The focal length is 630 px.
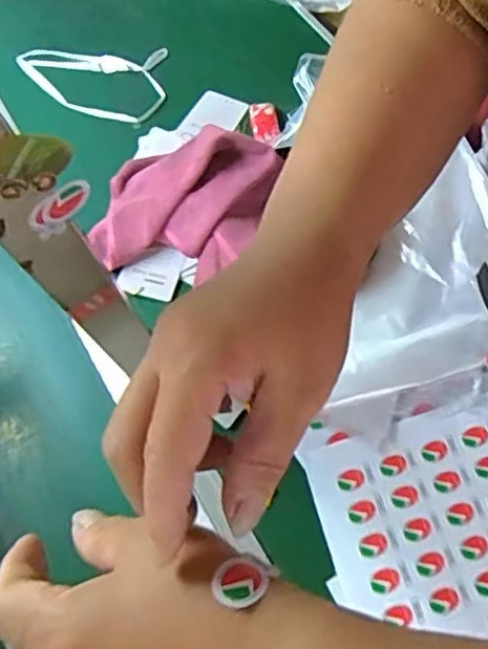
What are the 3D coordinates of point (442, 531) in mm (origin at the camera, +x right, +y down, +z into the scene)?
(143, 139, 473)

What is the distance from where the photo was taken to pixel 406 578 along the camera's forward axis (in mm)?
465

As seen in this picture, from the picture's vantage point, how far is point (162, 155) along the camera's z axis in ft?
1.92

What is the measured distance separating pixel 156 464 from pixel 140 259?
1.123 ft

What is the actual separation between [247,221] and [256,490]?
1.055ft

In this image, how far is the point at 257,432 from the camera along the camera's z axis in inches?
9.87

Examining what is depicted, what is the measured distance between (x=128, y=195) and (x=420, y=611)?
397 millimetres

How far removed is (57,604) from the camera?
27.1cm

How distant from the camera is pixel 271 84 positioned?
0.69 meters

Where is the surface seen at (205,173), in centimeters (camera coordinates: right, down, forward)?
(-3.2, -13.7, 54.4)

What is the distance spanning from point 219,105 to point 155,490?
0.47 meters

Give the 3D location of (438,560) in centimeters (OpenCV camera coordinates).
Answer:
(13.7, 15.5, 46.6)

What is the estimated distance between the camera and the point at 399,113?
0.938 feet

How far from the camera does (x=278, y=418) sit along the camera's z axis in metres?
0.25

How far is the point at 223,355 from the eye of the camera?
23.7 centimetres

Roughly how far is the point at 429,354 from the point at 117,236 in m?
0.28

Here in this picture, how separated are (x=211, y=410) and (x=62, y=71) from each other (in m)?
0.55

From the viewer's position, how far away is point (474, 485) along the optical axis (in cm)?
48.0
